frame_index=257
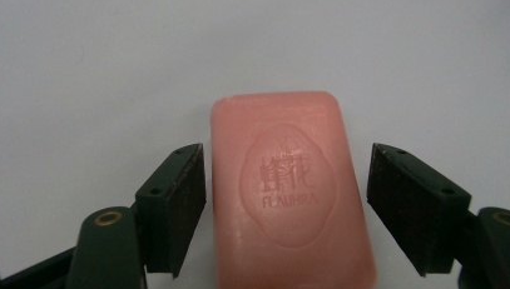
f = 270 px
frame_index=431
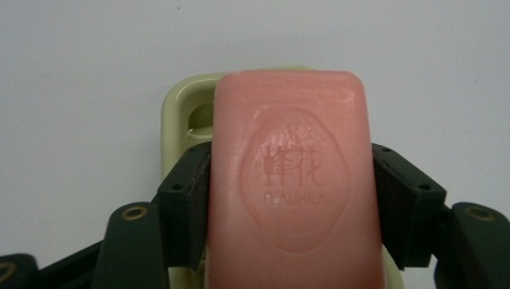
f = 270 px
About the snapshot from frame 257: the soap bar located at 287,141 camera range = 4 inches.
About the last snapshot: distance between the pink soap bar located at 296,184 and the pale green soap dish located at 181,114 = 3 inches.
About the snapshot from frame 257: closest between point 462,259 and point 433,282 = Point 462,259.
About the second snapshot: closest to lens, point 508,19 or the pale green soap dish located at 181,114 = The pale green soap dish located at 181,114.
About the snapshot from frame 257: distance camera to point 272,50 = 6 inches.
